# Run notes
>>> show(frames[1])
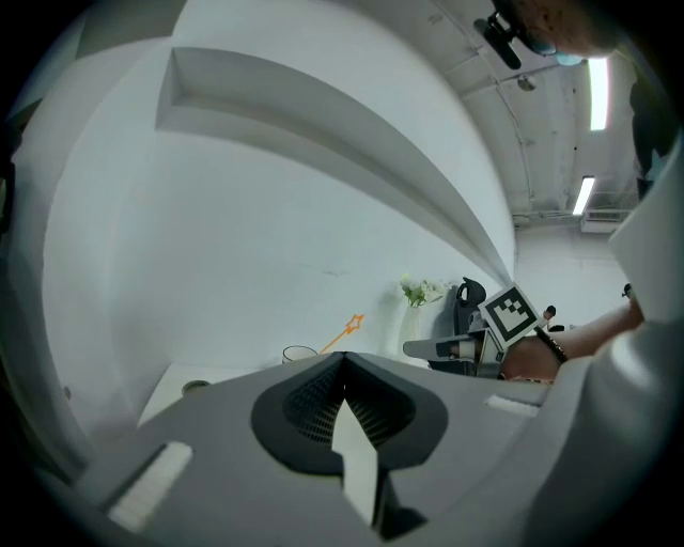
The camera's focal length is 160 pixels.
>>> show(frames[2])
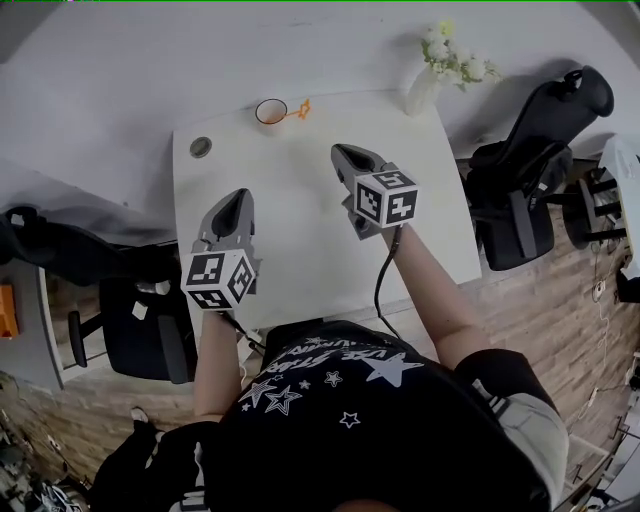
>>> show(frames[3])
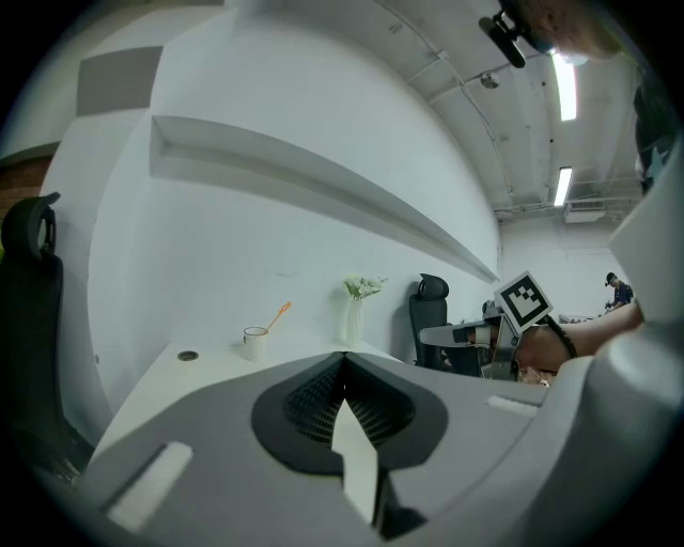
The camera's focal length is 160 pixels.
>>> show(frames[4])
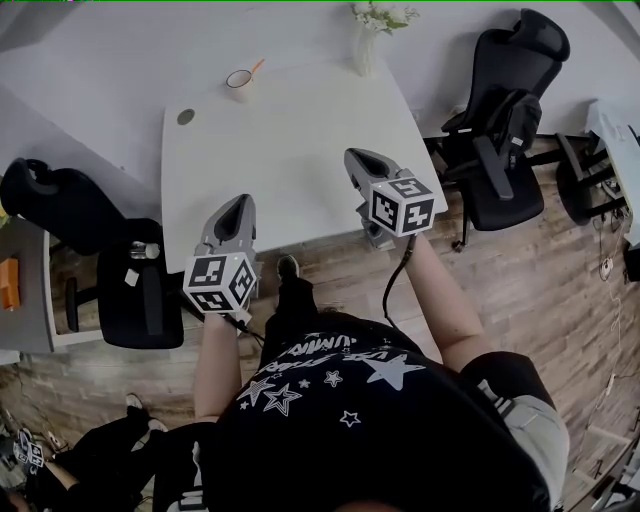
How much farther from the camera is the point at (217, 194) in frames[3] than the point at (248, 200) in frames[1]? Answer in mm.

118

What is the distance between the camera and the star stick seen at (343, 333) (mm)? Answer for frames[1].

489

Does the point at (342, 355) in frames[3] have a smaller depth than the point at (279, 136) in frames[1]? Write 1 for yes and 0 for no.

1

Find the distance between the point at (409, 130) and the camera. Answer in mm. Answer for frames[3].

837

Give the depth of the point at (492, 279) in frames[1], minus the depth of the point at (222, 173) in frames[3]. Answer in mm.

1186

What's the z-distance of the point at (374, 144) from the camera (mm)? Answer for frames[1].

438

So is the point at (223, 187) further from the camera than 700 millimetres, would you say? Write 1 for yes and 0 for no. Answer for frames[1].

0

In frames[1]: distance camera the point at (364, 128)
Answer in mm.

378

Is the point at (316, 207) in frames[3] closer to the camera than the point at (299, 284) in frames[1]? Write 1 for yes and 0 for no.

0

